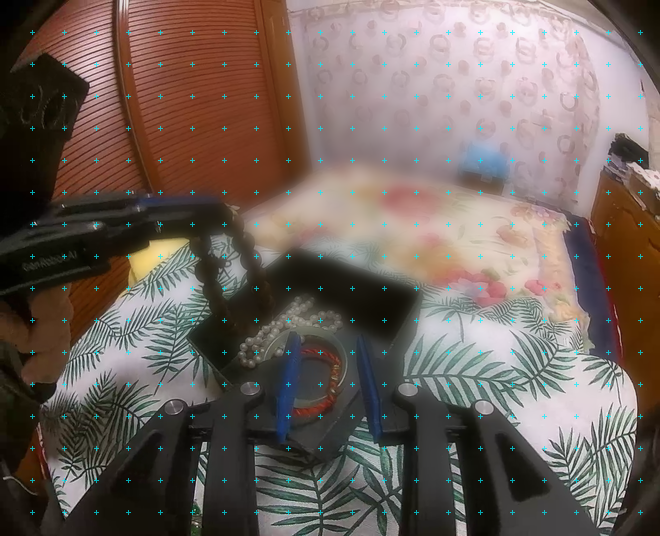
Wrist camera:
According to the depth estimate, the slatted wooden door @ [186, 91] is 644 millimetres from the camera.
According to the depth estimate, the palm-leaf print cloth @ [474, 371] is 169 millimetres from the camera.
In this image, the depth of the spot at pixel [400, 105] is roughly 1520 millimetres.
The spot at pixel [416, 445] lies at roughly 53 millimetres from the camera.
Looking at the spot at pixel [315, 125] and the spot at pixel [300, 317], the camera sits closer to the spot at pixel [300, 317].
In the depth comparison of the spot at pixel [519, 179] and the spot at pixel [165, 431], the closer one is the spot at pixel [165, 431].
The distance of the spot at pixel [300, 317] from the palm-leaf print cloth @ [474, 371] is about 164 millimetres.
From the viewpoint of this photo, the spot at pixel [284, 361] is 97 millimetres away.
